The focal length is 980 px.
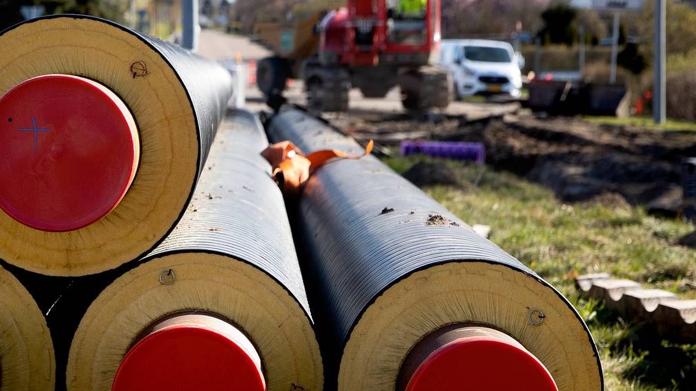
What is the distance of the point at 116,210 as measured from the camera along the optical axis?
307 centimetres

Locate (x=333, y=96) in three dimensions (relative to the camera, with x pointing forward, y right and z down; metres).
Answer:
(20.39, -0.30, -2.05)

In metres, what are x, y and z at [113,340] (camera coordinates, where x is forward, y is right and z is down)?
(3.09, -0.75, 0.46)

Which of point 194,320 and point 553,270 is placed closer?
point 194,320

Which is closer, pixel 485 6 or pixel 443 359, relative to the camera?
pixel 443 359

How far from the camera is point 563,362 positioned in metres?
3.11

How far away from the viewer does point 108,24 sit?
310 cm

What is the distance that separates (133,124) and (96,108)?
0.13 m

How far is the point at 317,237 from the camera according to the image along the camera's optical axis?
4414mm

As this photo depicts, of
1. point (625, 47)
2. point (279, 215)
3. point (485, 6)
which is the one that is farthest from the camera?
point (485, 6)

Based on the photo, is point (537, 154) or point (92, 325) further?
point (537, 154)

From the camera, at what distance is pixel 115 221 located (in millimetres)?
3075

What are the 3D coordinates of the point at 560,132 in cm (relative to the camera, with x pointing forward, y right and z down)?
(1621, 346, -102)

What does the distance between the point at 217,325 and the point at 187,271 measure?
0.75 ft

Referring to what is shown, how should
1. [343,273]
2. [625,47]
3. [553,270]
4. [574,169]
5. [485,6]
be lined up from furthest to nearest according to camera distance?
[485,6]
[625,47]
[574,169]
[553,270]
[343,273]

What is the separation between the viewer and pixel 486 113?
73.3 feet

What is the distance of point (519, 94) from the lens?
29.6 m

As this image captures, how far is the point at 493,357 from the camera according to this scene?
2817 mm

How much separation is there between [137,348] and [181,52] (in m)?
1.87

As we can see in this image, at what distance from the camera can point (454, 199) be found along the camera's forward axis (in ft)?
29.5

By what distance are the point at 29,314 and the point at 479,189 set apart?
708 cm

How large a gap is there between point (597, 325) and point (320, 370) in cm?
263

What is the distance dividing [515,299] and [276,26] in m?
37.0
